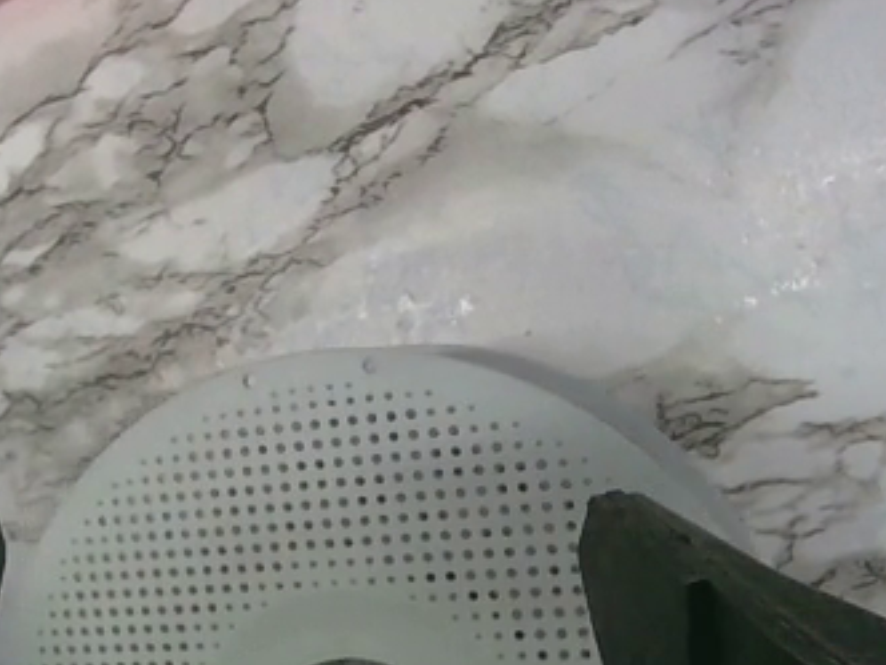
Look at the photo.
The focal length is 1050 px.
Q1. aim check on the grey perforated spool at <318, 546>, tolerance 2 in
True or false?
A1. false

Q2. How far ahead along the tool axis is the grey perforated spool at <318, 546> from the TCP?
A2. 4.8 cm

